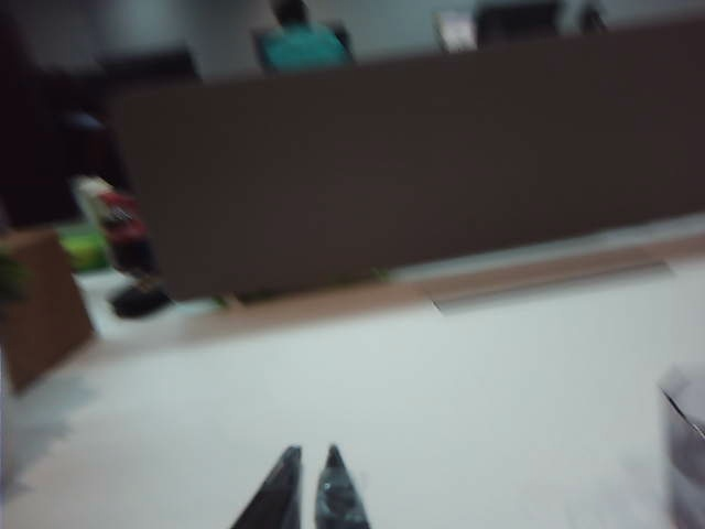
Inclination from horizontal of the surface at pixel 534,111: 89°
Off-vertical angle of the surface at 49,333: 4°
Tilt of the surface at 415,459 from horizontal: 0°
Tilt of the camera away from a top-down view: 69°
